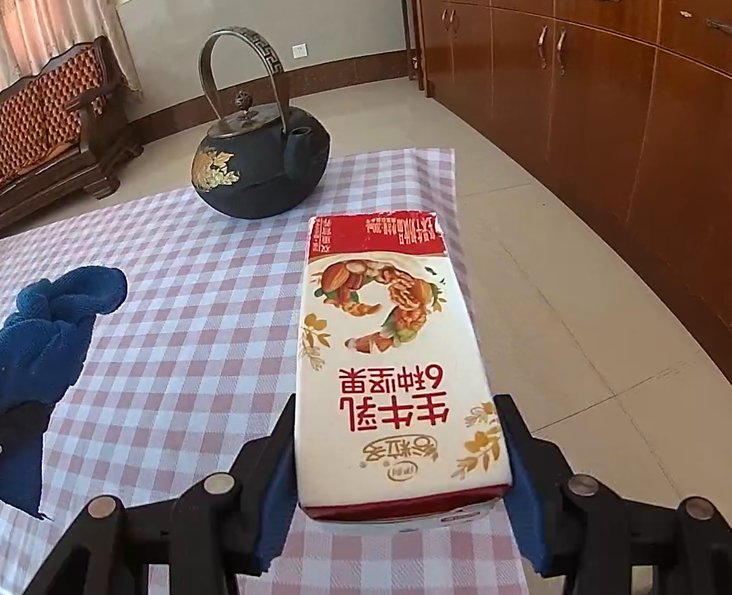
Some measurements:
Which has more distance from the camera: point (88, 304) or point (257, 416)? Point (257, 416).
Which has more distance from the camera: the milk carton at pixel (394, 365) or point (367, 239)? Point (367, 239).
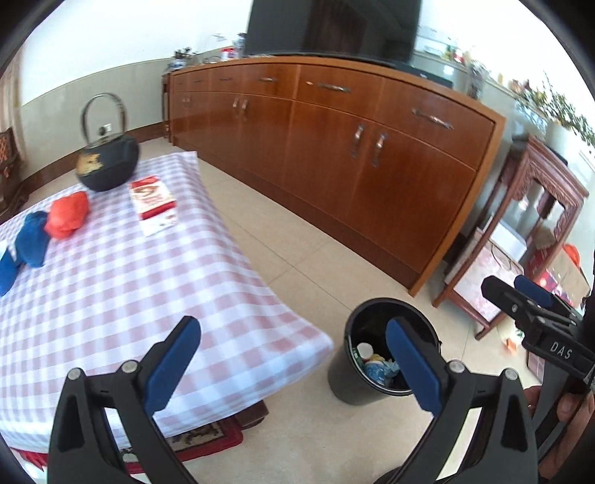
Which has more distance from the camera: point (349, 106) or the worktop at pixel (112, 268)? Point (349, 106).
Which has more distance from the camera: point (414, 363) or the red-white pack at pixel (153, 202)? The red-white pack at pixel (153, 202).
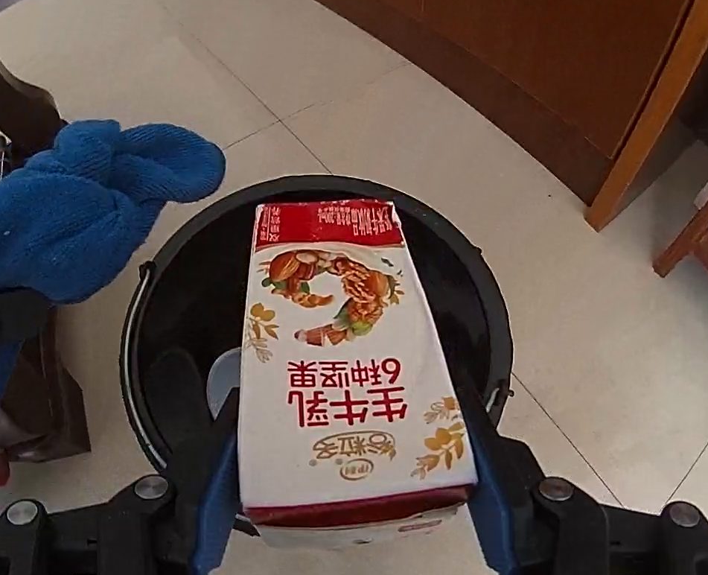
Which has more distance from the camera: point (388, 195) or point (295, 532)? Point (388, 195).
Which has more distance from the camera: the bin at pixel (145, 326) or the milk carton at pixel (346, 363)? The bin.
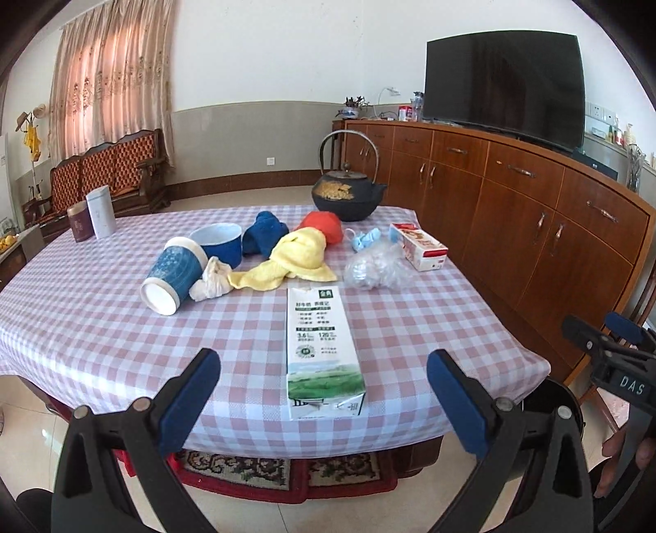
Which has more distance from the camera: point (199, 318) or the yellow cloth at pixel (295, 258)? The yellow cloth at pixel (295, 258).
Which has more distance from the camera: the black iron teapot at pixel (347, 197) or the crumpled tissue at pixel (211, 281)? The black iron teapot.
